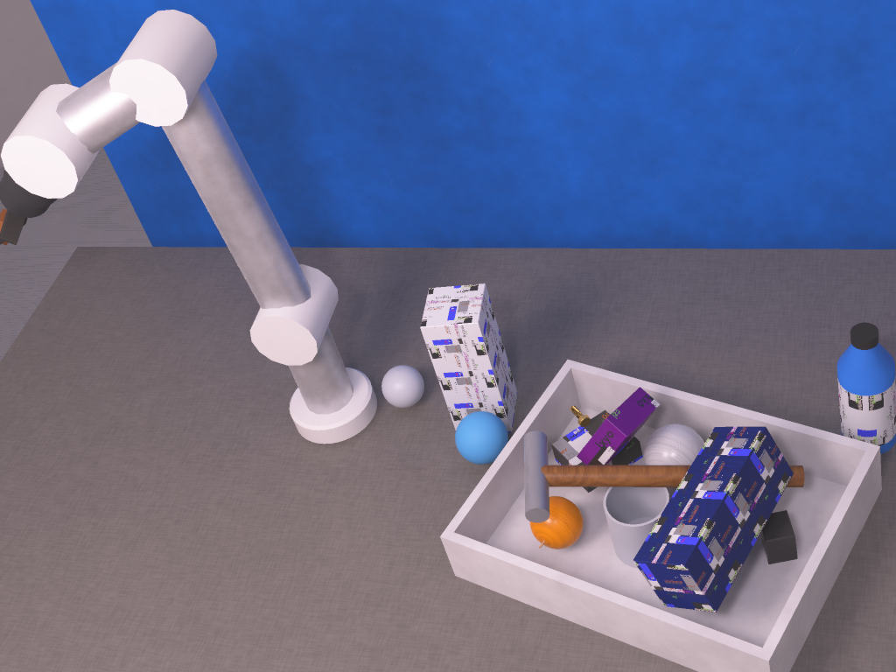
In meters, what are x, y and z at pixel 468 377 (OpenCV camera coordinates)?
(0.025, 0.051, 1.711)

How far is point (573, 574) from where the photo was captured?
62.47 inches

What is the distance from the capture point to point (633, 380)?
1684 mm

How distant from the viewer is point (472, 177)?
2.208m

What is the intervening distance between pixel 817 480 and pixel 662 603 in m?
0.266

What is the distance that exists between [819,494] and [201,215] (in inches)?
50.38

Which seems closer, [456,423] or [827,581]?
[827,581]

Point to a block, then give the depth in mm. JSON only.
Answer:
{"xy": [779, 538], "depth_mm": 1504}

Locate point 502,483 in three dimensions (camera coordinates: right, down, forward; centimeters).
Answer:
(6.5, 17.6, 164.8)

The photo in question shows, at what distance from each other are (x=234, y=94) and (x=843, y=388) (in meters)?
1.122

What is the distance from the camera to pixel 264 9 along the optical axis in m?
2.081

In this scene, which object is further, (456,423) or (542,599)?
(456,423)

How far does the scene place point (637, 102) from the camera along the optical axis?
2018mm

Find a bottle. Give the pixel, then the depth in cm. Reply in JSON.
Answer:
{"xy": [867, 389], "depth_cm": 153.6}

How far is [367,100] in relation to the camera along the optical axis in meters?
2.154

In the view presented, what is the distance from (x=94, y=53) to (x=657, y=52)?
91.7 cm

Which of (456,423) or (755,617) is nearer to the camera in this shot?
(755,617)

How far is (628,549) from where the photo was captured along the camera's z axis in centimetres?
155.2

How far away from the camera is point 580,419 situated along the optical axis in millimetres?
1696
